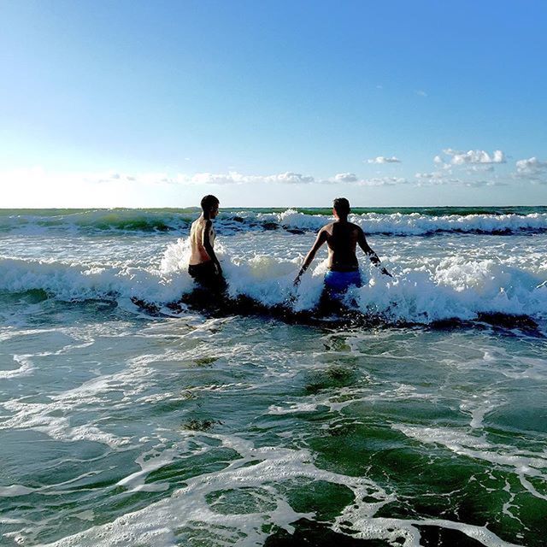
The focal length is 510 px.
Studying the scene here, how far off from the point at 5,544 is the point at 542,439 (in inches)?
128

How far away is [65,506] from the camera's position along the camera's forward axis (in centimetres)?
271

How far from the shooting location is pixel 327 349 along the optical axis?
6113 mm

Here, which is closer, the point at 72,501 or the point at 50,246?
the point at 72,501

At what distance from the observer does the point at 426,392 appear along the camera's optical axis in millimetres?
4488

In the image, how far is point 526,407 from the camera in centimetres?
409

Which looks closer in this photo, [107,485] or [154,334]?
[107,485]

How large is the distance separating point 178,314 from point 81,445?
4891mm

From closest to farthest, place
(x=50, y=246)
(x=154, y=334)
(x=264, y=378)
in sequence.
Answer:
(x=264, y=378) < (x=154, y=334) < (x=50, y=246)

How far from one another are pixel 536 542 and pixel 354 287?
5.54m

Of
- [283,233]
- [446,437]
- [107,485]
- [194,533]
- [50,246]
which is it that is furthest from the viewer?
[283,233]

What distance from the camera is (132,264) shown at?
11250 mm

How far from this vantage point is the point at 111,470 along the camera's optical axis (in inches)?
123

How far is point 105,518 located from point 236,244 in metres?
15.1

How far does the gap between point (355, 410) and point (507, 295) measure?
17.3 ft

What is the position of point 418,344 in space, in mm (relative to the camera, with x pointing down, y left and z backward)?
(880, -1808, -6387)

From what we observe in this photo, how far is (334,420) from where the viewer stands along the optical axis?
12.5ft

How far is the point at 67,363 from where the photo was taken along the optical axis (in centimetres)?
555

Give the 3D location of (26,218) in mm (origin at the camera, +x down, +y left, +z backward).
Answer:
(-2530, 11357, -23484)

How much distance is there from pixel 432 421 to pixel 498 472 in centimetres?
81

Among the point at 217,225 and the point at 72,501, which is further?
the point at 217,225

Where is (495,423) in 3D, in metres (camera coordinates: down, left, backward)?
(1.11, -1.64, -3.78)

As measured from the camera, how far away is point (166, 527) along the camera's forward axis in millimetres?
2520
